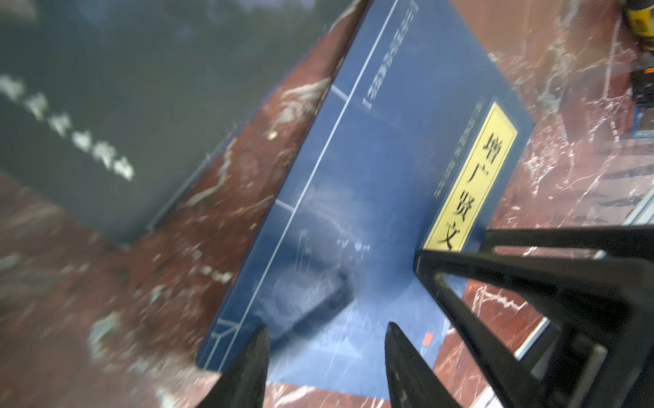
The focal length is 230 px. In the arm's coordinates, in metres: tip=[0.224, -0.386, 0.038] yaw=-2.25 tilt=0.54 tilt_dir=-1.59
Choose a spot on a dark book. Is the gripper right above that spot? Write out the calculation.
Dark book: at (88, 106)
Spot straight below the gripper: (313, 312)
Offset right in the image ≈ -0.072 m
Offset up in the image ≈ 0.082 m
Image right, in the arm's axes = (cos(yaw), sin(yaw)) = (cos(-2.25), sin(-2.25)) = (-0.628, -0.778)
Image up, in the arm's axes = (-sin(yaw), cos(yaw)) = (0.778, -0.628)
Move = offset right * image right + offset up * image up = -0.072 * (-0.628, -0.778) + 0.082 * (0.778, -0.628) = (0.109, 0.005) m
Goal = tip + move = (0.224, -0.386) + (0.109, 0.005) = (0.333, -0.381) m
Distance to move = sqrt(0.109^2 + 0.005^2) = 0.109 m
Lined up (within 0.02 m)? 0.109 >= 0.02, so no
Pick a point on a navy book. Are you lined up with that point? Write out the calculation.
Navy book: at (371, 176)
Spot straight below the gripper: (313, 312)
Offset right in the image ≈ 0.031 m
Offset up in the image ≈ 0.059 m
Image right, in the arm's axes = (cos(yaw), sin(yaw)) = (cos(-2.25), sin(-2.25)) = (-0.628, -0.778)
Image up, in the arm's axes = (-sin(yaw), cos(yaw)) = (0.778, -0.628)
Move = offset right * image right + offset up * image up = 0.031 * (-0.628, -0.778) + 0.059 * (0.778, -0.628) = (0.026, -0.061) m
Goal = tip + move = (0.224, -0.386) + (0.026, -0.061) = (0.250, -0.447) m
Distance to move = sqrt(0.026^2 + (-0.061)^2) = 0.066 m
Lined up (within 0.02 m)? 0.066 >= 0.02, so no
